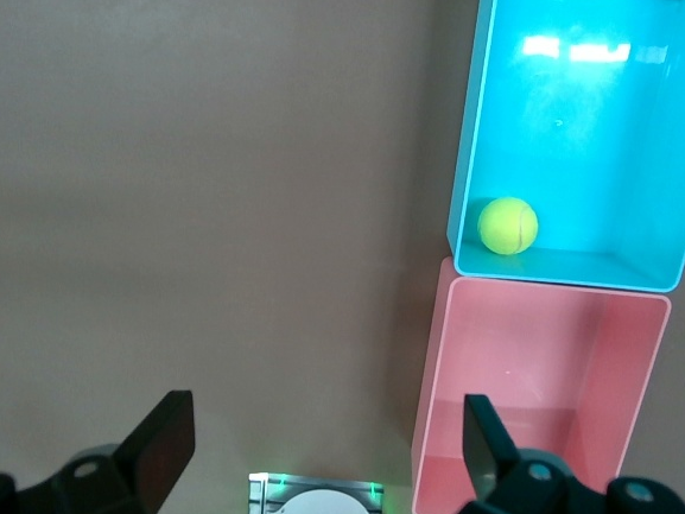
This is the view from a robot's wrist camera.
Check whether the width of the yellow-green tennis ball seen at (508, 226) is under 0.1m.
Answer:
Yes.
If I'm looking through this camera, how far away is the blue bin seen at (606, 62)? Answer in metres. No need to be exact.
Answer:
0.51m.
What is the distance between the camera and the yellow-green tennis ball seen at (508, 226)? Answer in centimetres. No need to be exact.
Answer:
51cm.
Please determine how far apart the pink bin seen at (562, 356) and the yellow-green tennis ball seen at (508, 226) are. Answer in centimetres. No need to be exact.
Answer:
22cm.
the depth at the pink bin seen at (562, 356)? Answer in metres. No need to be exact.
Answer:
0.60m.
